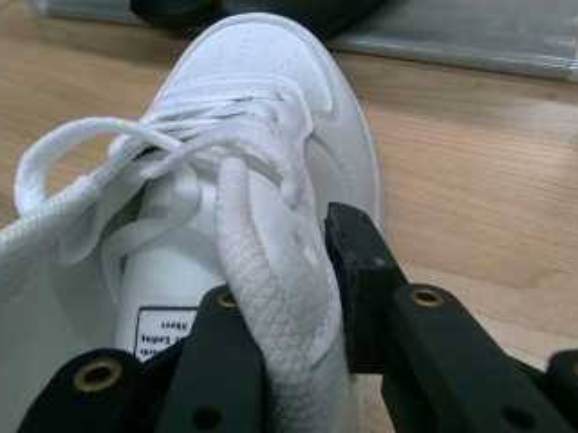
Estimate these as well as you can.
Measure the straight-line distance from the surface at [421, 221] to the white sneaker at [273, 109].
=> About 9 centimetres.
How far is the small white label at [163, 332] away from the surface at [472, 222]?
=> 13 centimetres or so.
Estimate the distance that separates the surface at [403, 138] and the surface at [512, 87].
=> It's about 6 centimetres.
